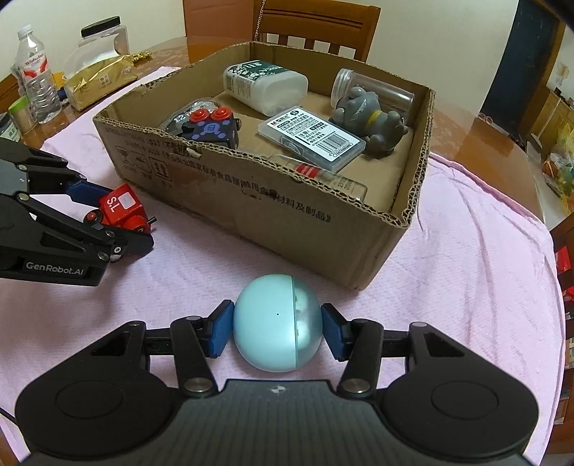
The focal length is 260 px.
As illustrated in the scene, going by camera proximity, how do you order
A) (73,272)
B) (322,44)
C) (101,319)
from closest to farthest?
1. (73,272)
2. (101,319)
3. (322,44)

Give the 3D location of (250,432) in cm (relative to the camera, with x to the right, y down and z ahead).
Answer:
(-0.5, 3.6, 4.2)

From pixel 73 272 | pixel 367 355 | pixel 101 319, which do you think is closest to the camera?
pixel 367 355

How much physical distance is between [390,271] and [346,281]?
0.044 metres

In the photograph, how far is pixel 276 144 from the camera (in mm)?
231

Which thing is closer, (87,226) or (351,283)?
(87,226)

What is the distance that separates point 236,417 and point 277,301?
0.085 metres

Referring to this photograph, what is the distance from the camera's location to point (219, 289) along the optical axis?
17.4 cm

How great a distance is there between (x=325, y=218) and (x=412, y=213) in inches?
1.72

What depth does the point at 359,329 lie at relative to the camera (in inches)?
3.78

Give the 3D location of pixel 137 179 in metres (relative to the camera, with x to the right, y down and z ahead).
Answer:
(-0.124, -0.059, 0.207)

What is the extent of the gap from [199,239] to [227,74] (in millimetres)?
202

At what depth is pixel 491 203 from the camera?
0.229 metres

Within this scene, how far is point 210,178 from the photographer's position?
154mm

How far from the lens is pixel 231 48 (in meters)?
0.266

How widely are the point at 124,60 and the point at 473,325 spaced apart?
61.1cm

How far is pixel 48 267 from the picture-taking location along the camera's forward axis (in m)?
0.088

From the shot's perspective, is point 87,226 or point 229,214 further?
point 229,214

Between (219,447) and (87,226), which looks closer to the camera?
(219,447)

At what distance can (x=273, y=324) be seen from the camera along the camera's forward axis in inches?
4.86

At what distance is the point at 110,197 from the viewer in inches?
7.02

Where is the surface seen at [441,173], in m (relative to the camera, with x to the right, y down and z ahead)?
(0.182, -0.081, 0.248)
